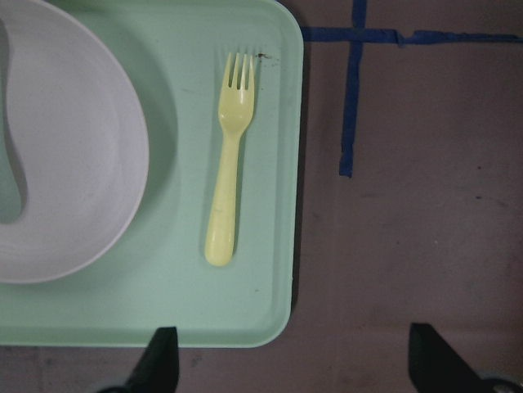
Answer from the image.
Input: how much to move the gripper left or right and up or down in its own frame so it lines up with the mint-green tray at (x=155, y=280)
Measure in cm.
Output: Left 10.0cm / down 2.4cm
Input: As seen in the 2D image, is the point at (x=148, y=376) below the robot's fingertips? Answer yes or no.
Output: Yes
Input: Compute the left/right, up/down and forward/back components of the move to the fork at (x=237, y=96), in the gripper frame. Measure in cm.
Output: Left 3.2cm / up 11.9cm / forward 12.9cm
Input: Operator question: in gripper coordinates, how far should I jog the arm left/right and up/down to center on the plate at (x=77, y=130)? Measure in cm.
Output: Left 15.0cm / up 9.4cm
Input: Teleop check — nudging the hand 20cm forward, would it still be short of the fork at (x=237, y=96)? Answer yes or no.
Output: No
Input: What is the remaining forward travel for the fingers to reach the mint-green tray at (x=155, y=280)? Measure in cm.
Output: About 14.3cm
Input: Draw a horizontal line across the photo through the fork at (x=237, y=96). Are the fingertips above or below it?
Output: Below
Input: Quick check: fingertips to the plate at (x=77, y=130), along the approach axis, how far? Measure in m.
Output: About 0.128m
